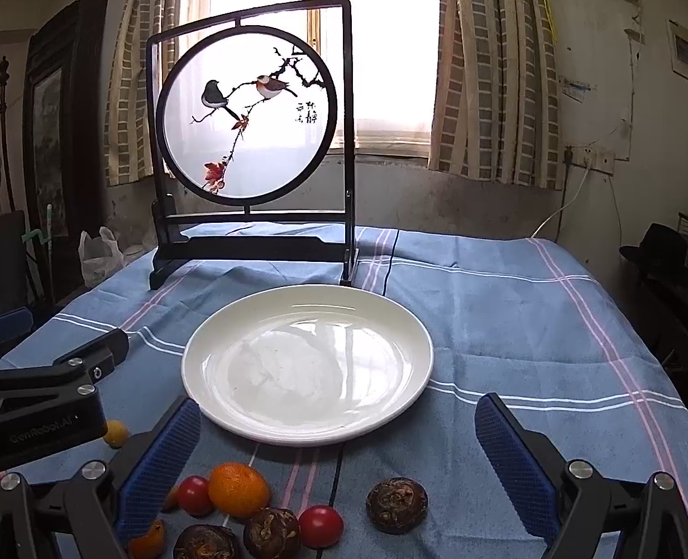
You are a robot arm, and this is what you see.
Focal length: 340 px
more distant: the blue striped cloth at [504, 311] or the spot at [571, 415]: blue striped cloth at [504, 311]
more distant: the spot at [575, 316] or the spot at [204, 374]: spot at [575, 316]
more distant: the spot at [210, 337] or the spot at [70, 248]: spot at [70, 248]
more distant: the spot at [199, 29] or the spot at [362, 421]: spot at [199, 29]
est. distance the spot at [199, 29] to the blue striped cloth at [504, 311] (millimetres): 642
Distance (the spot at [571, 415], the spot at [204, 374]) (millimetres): 373
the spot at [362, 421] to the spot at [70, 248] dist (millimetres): 1690
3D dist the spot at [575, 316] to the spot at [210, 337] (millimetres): 492
